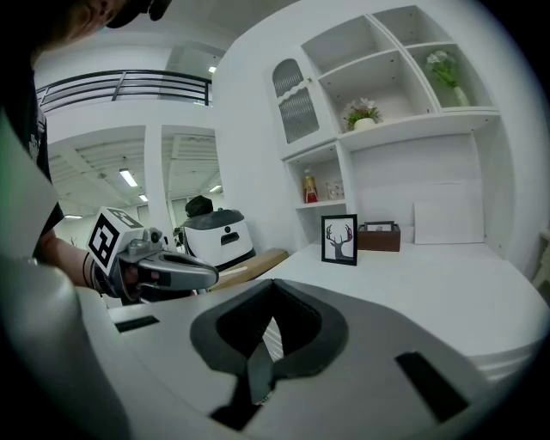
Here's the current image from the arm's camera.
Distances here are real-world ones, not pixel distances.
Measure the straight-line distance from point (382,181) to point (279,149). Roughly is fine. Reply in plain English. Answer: I get 56 centimeters.
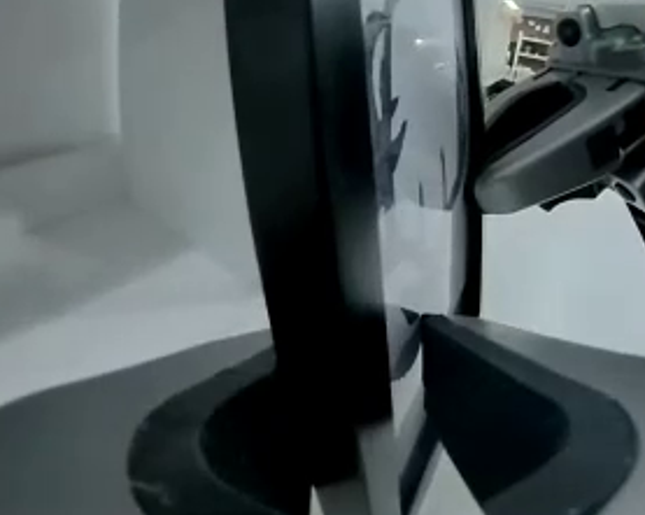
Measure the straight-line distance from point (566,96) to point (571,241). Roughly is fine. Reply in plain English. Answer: I get 34 centimeters.
